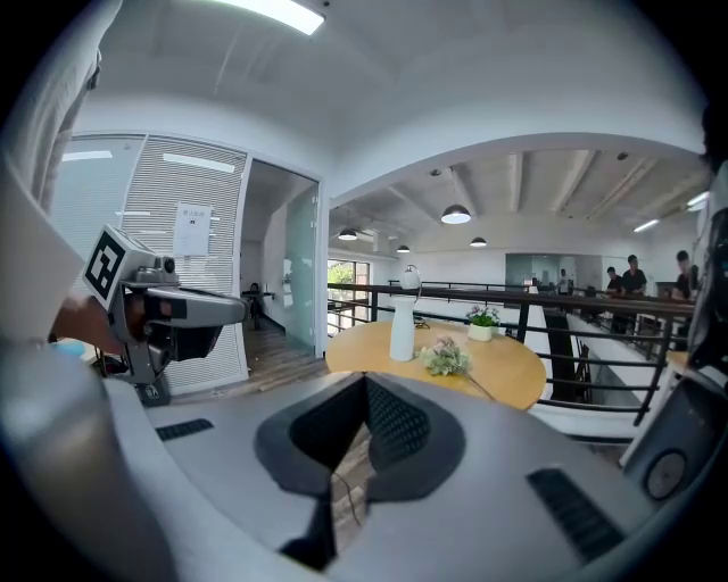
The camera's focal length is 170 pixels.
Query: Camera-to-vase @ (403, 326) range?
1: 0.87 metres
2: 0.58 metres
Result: 2: 0.58 metres
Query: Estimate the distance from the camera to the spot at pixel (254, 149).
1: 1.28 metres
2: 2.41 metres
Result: 1: 1.28 metres
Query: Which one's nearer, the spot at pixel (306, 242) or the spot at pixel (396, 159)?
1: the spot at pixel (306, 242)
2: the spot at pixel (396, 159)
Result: 2: the spot at pixel (396, 159)
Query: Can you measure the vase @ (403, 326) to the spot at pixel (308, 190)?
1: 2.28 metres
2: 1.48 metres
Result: 1: 2.28 metres
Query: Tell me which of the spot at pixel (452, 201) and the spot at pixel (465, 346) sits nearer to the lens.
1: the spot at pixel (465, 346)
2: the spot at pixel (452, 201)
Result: 1: the spot at pixel (465, 346)
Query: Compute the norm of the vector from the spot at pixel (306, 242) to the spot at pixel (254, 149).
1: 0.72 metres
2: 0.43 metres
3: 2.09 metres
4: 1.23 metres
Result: 4: 1.23 metres
